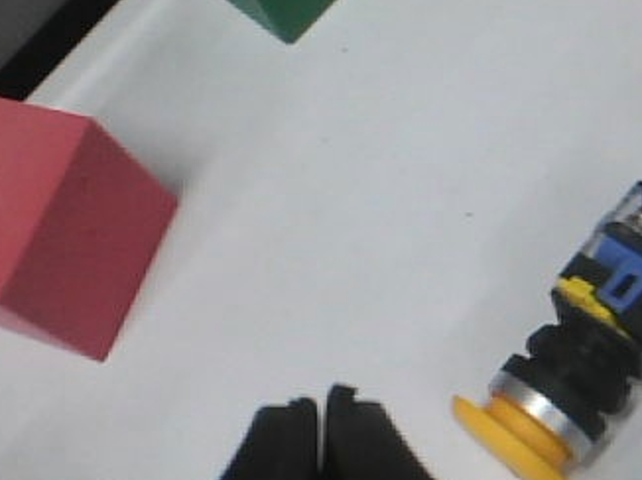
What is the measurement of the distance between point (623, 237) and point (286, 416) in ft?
0.49

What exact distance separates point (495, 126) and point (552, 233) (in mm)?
41

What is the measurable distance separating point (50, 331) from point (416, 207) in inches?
4.67

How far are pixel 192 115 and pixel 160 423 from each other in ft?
0.37

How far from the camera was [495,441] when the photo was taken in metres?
0.23

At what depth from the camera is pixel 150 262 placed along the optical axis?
32.7 cm

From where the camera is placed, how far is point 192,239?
1.073ft

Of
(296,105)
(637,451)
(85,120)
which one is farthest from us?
(296,105)

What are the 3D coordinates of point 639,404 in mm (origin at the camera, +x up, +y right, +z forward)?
(-44, 84, 257)

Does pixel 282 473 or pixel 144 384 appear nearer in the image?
pixel 282 473

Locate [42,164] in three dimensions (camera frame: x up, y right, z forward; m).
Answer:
(0.022, -0.081, 0.281)

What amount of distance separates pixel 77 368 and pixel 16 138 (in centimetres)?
8.0

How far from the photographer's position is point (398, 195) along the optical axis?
12.11 inches

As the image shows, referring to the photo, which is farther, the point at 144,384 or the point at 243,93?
the point at 243,93

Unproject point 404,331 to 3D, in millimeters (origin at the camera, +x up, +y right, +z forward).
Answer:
(-27, 25, 289)

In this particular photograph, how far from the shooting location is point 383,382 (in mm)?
285

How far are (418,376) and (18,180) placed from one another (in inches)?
5.12

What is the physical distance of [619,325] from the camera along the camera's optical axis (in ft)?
0.76

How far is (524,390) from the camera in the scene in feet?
0.77

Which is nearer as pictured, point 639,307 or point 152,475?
point 639,307

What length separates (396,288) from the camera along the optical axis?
0.968 feet

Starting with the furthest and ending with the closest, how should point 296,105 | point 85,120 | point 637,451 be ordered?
point 296,105
point 85,120
point 637,451

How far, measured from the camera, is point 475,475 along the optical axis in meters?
0.27
